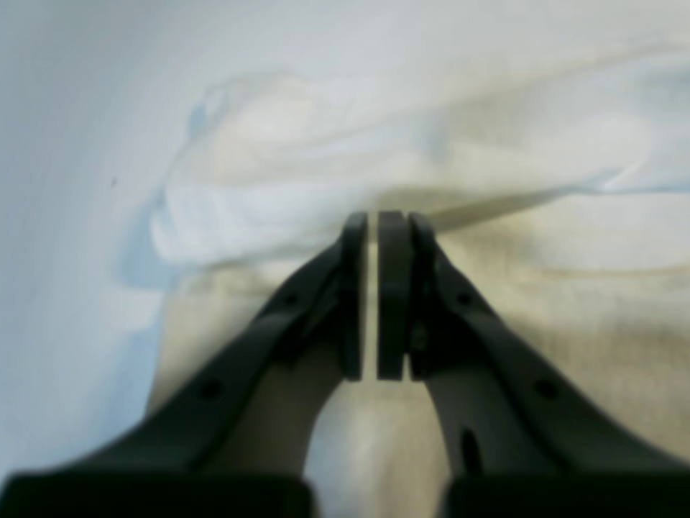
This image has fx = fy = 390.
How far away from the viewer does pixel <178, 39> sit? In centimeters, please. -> 23.3 centimeters
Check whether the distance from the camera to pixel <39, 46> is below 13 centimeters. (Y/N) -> N
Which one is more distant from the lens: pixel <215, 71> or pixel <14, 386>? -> pixel <215, 71>
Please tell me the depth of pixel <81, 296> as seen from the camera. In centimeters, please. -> 16.8 centimeters
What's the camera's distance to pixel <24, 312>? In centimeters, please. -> 16.8 centimeters
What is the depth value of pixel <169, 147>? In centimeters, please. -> 19.5 centimeters
